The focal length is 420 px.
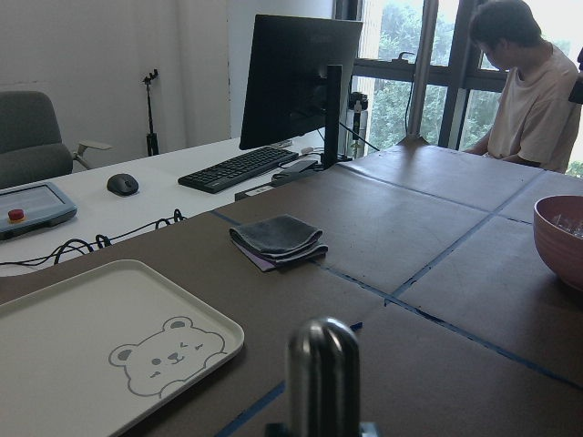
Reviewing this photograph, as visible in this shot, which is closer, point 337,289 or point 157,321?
point 157,321

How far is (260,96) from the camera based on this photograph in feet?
3.370

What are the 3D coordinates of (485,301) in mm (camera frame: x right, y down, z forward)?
(262, 109, 571)

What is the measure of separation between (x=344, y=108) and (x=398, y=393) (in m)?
1.031

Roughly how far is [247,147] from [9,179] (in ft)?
4.393

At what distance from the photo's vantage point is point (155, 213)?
3.450 feet

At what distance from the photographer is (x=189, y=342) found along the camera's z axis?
18.97 inches

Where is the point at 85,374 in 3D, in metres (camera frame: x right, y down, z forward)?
(-0.212, 0.158, 0.434)

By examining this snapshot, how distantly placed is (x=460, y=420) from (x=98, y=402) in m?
0.343

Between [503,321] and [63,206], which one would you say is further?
[63,206]

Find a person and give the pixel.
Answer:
(532,90)

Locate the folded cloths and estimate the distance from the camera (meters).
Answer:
(278, 238), 0.688 meters

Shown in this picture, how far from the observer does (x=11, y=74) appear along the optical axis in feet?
7.092

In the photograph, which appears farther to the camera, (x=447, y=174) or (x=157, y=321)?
(x=447, y=174)

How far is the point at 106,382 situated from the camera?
425mm

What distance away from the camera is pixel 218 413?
0.397 meters

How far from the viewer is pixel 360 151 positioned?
4.645ft

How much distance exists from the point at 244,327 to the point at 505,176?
84.3 cm

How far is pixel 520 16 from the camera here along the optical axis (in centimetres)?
160.2
